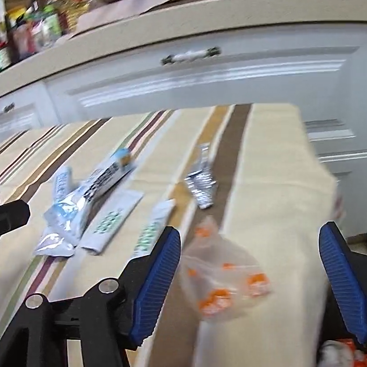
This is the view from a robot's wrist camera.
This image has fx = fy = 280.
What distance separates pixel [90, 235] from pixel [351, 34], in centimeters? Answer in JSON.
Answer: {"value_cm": 54.6}
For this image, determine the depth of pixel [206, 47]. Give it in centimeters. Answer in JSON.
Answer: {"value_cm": 48.5}
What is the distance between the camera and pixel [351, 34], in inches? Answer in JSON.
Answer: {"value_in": 15.8}
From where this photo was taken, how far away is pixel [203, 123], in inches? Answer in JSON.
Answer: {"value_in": 15.9}
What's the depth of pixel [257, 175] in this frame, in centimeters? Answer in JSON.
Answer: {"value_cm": 26.8}
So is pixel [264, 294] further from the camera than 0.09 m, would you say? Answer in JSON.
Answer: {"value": true}
